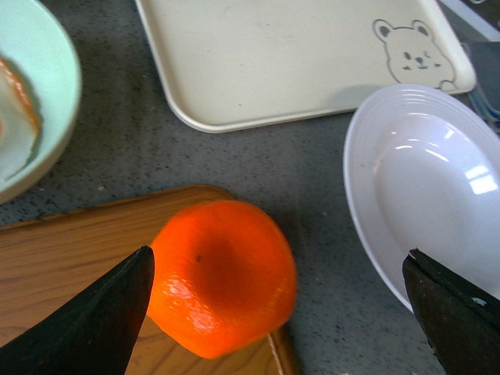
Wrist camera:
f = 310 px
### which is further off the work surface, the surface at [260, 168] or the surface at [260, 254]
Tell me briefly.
The one that's higher is the surface at [260, 254].

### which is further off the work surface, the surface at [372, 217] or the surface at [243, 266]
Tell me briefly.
Of the surface at [372, 217] and the surface at [243, 266], the surface at [243, 266] is higher.

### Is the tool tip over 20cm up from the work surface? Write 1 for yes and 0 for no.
0

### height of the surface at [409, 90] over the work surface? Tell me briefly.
Measured up from the work surface, the surface at [409, 90] is at 3.4cm.

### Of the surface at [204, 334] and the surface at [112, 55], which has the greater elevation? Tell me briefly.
Of the surface at [204, 334] and the surface at [112, 55], the surface at [204, 334] is higher.

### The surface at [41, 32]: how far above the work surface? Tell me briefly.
Relative to the work surface, the height of the surface at [41, 32] is 4.5cm.

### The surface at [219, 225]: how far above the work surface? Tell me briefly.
The surface at [219, 225] is 7.2cm above the work surface.

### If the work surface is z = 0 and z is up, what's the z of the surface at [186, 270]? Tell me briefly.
Measured up from the work surface, the surface at [186, 270] is at 7.3cm.

